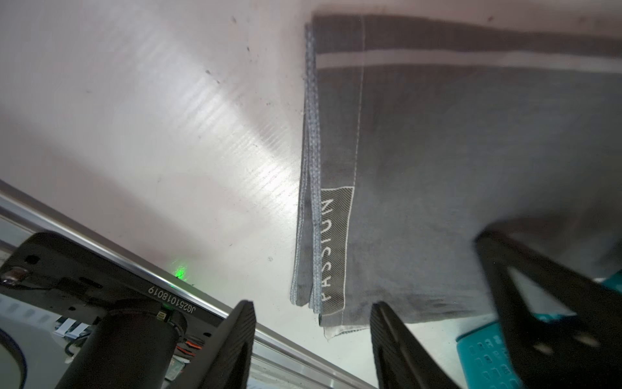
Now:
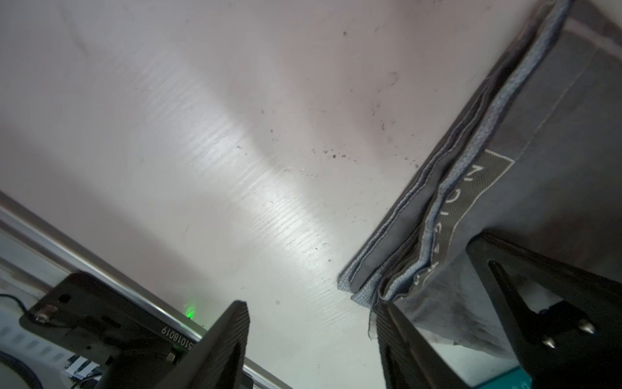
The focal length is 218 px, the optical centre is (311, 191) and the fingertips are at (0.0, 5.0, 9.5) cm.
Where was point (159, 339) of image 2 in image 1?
[147, 298]
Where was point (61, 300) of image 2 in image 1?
[29, 262]
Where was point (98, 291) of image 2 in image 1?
[71, 251]
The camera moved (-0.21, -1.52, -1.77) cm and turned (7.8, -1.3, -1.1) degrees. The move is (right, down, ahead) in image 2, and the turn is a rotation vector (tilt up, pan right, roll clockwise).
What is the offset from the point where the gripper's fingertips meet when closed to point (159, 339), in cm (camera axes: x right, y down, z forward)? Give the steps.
In image 1: (147, 298)
Lens distortion: small
With the camera's turn undone = (147, 298) rotated by (-7.8, 1.3, 1.1) degrees = (140, 332)
Disparity in x = 140 − 159 = -19 px
Pixels from centre = 140 − 311 = -171 px
Depth = (focal length × move right − pixels from centre × move ahead) / disparity = (218 × (-0.21) − (-171) × (-1.77)) / (-19) = (-45.78 − 302.67) / (-19) = -348.45 / (-19) = 18.3 cm
Right of the camera ≈ -12.8 cm
Down from the camera ≈ 11.6 cm
From the fingertips = (right, down, depth) − fingertips = (-12.8, 11.6, 18.3) − (0.0, 5.0, 9.5) = (-12.8, 6.6, 8.8) cm
Is that point where the fingertips would close? no
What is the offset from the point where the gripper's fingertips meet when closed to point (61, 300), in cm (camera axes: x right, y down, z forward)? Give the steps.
In image 1: (29, 262)
Lens distortion: small
With the camera's turn undone = (29, 262) rotated by (-7.8, 1.3, 1.1) degrees = (26, 288)
Disparity in x = 26 − 61 = -35 px
Pixels from centre = 26 − 311 = -285 px
Depth = (focal length × move right − pixels from centre × move ahead) / disparity = (218 × (-0.21) − (-285) × (-1.77)) / (-35) = (-45.78 − 504.45) / (-35) = -550.23 / (-35) = 15.7 cm
Right of the camera ≈ -18.1 cm
Down from the camera ≈ 7.4 cm
From the fingertips = (right, down, depth) − fingertips = (-18.1, 7.4, 15.7) − (0.0, 5.0, 9.5) = (-18.1, 2.4, 6.2) cm
Is that point where the fingertips would close? no
